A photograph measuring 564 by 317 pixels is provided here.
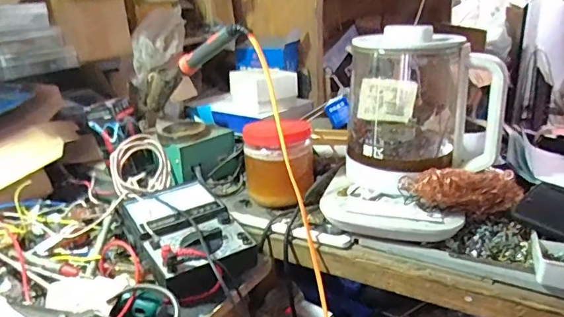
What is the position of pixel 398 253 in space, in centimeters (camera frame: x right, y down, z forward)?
(13.0, 10.6, 50.6)

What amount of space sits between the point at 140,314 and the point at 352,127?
354 mm

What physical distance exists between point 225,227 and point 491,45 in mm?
1752

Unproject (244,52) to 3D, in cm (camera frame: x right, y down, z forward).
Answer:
(-8.8, -24.5, 104.9)

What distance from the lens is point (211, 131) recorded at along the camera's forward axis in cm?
71.5

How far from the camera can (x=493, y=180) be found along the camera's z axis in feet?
1.64

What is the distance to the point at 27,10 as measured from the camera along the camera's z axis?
1.969ft

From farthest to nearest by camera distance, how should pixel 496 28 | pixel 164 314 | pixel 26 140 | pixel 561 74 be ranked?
pixel 561 74
pixel 496 28
pixel 26 140
pixel 164 314

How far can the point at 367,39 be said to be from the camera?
1.886ft

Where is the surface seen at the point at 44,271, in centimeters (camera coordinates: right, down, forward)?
(-25.7, 12.2, 49.2)

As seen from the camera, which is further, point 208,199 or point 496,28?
point 496,28

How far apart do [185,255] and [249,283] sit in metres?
0.09

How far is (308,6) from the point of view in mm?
1020

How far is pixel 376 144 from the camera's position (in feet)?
1.83

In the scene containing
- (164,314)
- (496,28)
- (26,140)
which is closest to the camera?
(164,314)

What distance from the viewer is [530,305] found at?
1.405 ft

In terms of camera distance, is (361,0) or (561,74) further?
(561,74)

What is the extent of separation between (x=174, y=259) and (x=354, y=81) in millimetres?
315

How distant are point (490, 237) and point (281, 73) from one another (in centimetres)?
46.0

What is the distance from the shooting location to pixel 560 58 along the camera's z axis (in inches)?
85.81

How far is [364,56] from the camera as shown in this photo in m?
0.55

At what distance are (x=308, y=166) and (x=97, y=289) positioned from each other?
30.7cm
